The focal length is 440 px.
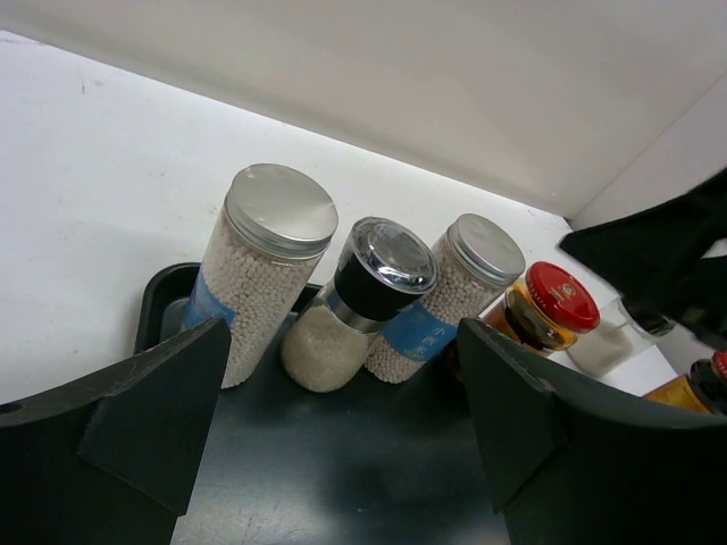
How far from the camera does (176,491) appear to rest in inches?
4.26

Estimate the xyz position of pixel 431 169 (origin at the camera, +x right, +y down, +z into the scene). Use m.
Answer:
(0.128, -0.184, 0.745)

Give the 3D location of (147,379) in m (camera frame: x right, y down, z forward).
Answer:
(-0.044, 0.021, 0.093)

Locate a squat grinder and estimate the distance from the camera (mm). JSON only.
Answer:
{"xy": [368, 290], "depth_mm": 262}

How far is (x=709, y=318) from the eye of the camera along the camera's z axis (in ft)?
0.773

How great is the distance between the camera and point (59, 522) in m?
0.070

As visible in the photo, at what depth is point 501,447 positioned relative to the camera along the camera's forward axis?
0.346 ft

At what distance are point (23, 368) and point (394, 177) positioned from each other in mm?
495

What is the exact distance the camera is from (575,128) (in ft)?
2.401

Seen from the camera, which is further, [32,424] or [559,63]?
[559,63]

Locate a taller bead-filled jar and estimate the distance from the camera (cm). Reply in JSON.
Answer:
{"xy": [267, 256], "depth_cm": 21.6}

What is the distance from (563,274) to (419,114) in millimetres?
391

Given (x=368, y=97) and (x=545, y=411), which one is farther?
(x=368, y=97)

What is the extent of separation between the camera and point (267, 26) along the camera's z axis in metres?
0.526

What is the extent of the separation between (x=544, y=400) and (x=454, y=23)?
0.604 meters

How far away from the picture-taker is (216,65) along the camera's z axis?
54.9 cm

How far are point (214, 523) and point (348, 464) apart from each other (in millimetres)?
98

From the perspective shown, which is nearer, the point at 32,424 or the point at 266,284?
the point at 32,424

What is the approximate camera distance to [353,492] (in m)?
0.300
